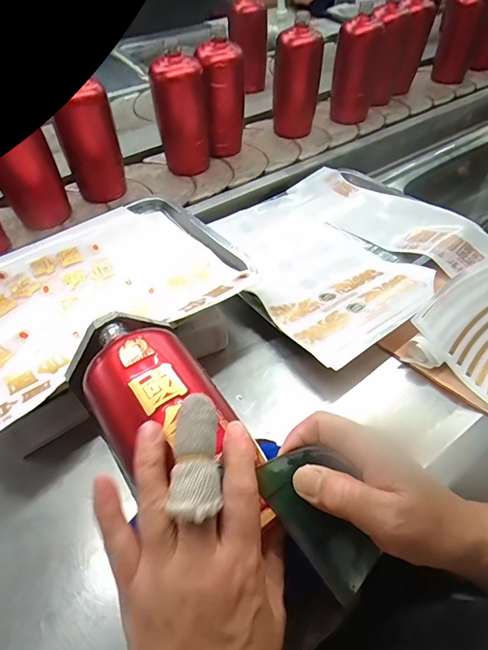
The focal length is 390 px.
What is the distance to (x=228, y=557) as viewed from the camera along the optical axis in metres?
0.199

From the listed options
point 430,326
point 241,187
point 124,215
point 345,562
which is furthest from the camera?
point 241,187

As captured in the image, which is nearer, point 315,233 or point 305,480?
point 305,480

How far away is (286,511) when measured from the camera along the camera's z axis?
0.771ft

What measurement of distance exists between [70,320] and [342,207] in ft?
1.500

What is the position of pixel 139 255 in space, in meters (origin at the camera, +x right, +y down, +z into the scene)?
(-0.134, -0.089, 0.503)

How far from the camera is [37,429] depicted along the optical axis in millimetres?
363

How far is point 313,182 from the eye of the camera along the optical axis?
675mm

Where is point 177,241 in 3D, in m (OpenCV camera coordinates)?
(-0.088, -0.110, 0.518)

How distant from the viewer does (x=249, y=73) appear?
3.028 feet

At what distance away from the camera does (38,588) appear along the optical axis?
12.25 inches

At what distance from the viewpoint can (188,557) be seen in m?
0.197

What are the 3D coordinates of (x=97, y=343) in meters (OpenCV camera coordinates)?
(-0.120, 0.015, 0.320)

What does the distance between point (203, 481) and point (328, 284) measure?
1.185ft

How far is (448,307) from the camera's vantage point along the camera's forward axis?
45.0 centimetres

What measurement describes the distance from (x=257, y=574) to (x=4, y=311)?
0.399 m

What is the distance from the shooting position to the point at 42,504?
1.140ft

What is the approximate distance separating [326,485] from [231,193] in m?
0.531

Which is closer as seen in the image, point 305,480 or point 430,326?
point 305,480

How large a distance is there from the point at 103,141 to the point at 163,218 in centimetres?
16.7

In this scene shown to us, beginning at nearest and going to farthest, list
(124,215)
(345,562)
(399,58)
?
(345,562)
(124,215)
(399,58)

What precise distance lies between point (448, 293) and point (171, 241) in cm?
34.6

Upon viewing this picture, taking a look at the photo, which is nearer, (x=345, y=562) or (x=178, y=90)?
(x=345, y=562)
